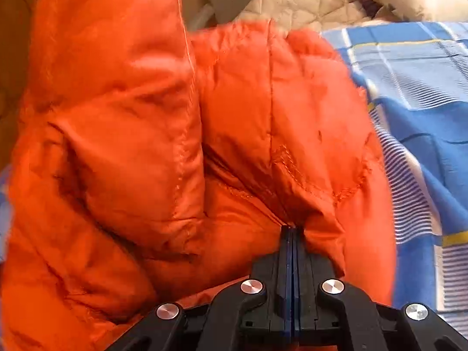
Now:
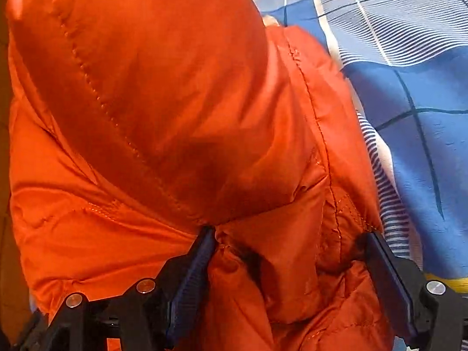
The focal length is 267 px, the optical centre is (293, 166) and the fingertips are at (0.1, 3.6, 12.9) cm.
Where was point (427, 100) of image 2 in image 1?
[433, 130]
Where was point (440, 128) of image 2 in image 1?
[440, 149]
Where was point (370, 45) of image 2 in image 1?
[393, 89]
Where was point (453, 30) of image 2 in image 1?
[454, 90]
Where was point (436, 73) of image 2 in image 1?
[440, 116]
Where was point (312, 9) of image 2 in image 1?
[346, 57]
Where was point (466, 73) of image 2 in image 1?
[462, 118]
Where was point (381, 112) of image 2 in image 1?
[402, 131]
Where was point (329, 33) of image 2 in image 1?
[361, 75]
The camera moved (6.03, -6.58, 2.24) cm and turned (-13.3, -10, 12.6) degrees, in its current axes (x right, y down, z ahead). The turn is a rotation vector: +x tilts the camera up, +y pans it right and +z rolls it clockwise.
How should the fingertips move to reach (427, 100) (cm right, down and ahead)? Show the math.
In image 1: (433, 130)
Lens distortion: noticeable, but triangulation still works here
Corrected for the turn = (433, 130) rotated by (13.3, 10, -12.6) degrees = (492, 12)
Disparity in y = 12 - 100 = -88 px
Pixels from centre = 12 - 166 = -154 px
Depth = (focal length × move down - pixels from centre × move ahead) / disparity = (267 × (-6.58) - (-154) × 2.24) / (-88) = (-1756.86 - (-344.96)) / (-88) = -1411.9 / (-88) = 16.0 cm
Right of the camera ≈ 8.9 cm
Down from the camera ≈ -4.5 cm
From the fingertips = (right, down, depth) - fingertips = (8.9, -4.5, 16.0) - (0.1, 3.6, 12.9) = (8.8, -8.1, 3.1) cm
Between the fingers? no
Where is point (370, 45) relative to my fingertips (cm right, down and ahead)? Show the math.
In image 1: (393, 89)
Lens distortion: noticeable, but triangulation still works here
Corrected for the turn = (393, 89) rotated by (13.3, 10, -12.6) degrees = (435, -26)
Disparity in y = -26 - 45 = -71 px
Pixels from centre = -26 - 166 = -192 px
Depth = (focal length × move down - pixels from centre × move ahead) / disparity = (267 × (-6.58) - (-192) × 2.24) / (-71) = (-1756.86 - (-430.08)) / (-71) = -1326.78 / (-71) = 18.7 cm
Right of the camera ≈ 6.0 cm
Down from the camera ≈ -9.5 cm
From the fingertips = (right, down, depth) - fingertips = (6.0, -9.5, 18.7) - (0.1, 3.6, 12.9) = (5.9, -13.1, 5.8) cm
Between the fingers? no
